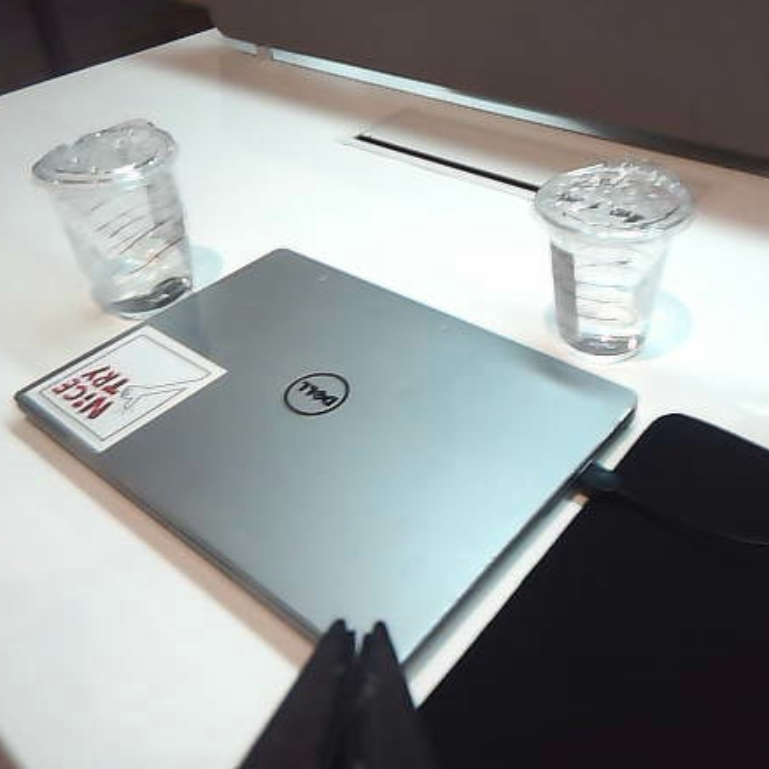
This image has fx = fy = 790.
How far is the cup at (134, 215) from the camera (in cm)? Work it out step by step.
Real size ≈ 8.1 cm
Endpoints: (72, 245), (178, 194)
Size in the image = sqrt((178 - 72)^2 + (245 - 194)^2) = 118 px
Distance = focal length * real size / size in the image = 790 * 8.1 / 118 = 54.2 cm
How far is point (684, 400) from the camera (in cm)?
49.6
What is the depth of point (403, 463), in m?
0.439
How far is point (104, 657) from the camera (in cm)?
37.3
